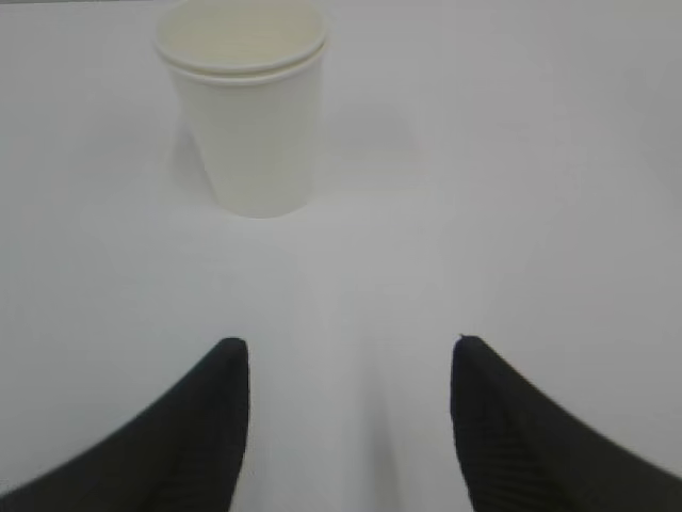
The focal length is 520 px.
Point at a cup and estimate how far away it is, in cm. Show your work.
Position in the image: (252, 157)
Endpoints: (182, 108), (319, 108)
Apparent size = 319 − 182 = 137 px
Physical size ≈ 5.8 cm
Depth = focal length × physical size / apparent size = 520 × 5.8 / 137 = 22.0 cm
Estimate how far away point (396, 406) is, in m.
0.187
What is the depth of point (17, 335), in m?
0.207
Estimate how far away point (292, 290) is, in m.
0.226
